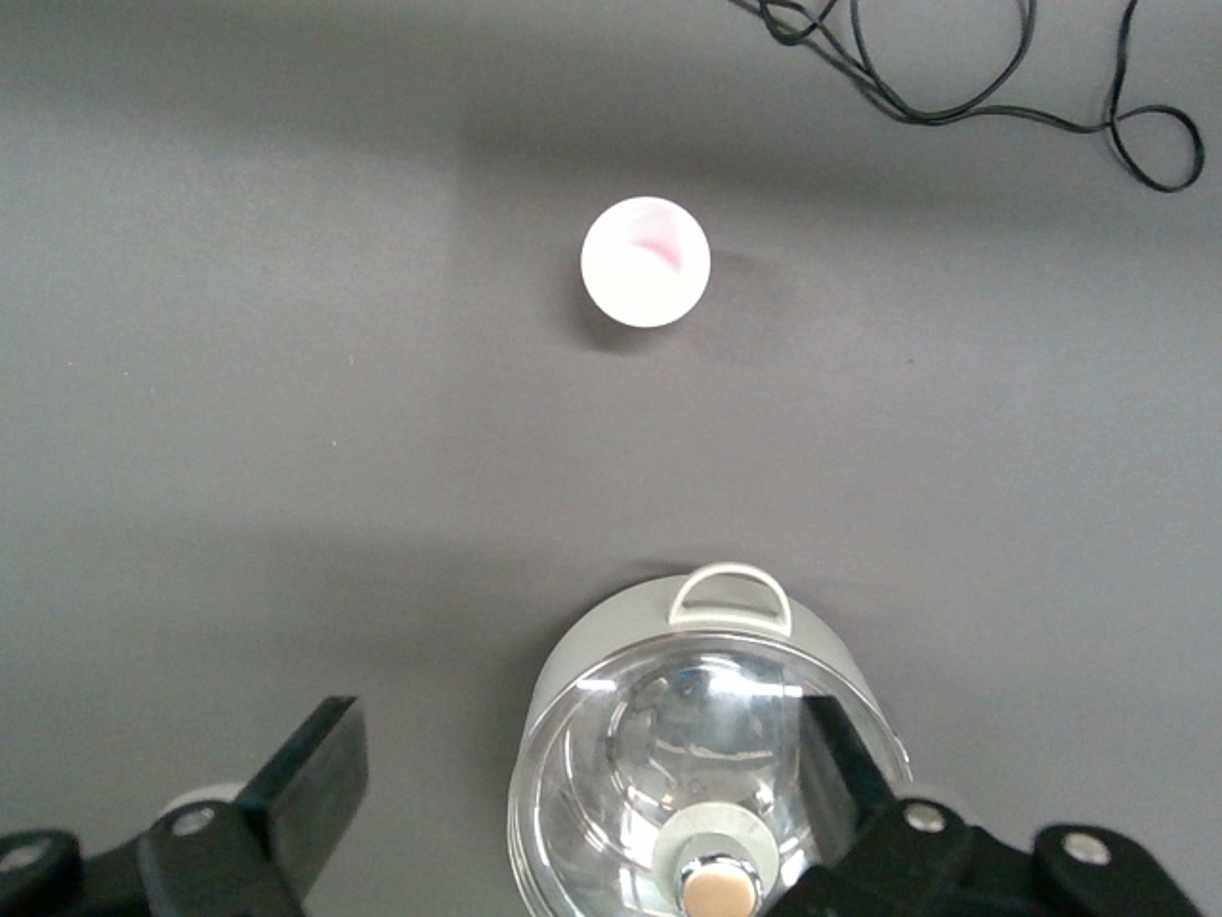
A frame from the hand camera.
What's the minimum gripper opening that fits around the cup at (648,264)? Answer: 8.0 cm
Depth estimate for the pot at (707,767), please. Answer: 53.9 cm
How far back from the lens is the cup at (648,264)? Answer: 49.6 cm
